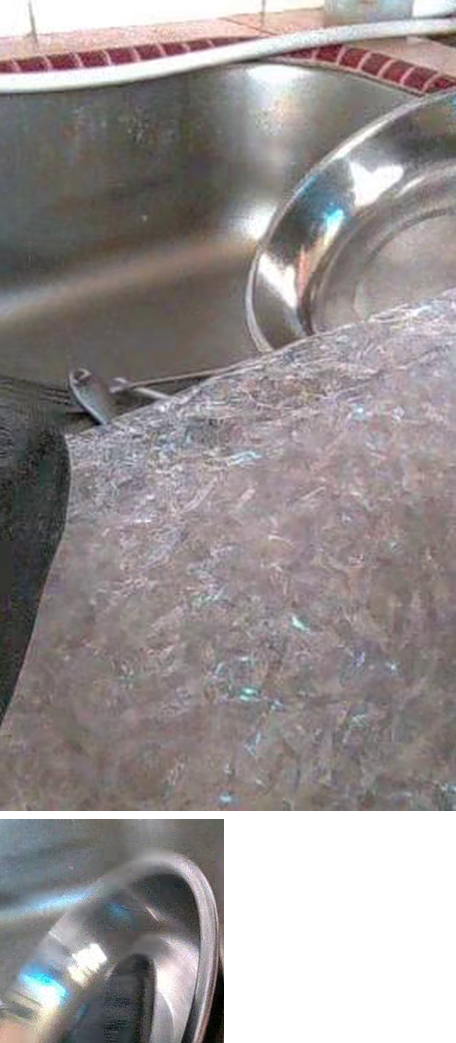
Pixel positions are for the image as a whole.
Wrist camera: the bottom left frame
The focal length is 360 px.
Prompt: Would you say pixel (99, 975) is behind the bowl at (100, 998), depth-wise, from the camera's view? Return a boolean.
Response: true

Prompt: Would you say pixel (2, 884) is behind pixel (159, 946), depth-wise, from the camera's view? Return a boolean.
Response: true

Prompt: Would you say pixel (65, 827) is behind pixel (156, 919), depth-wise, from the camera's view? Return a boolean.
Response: true

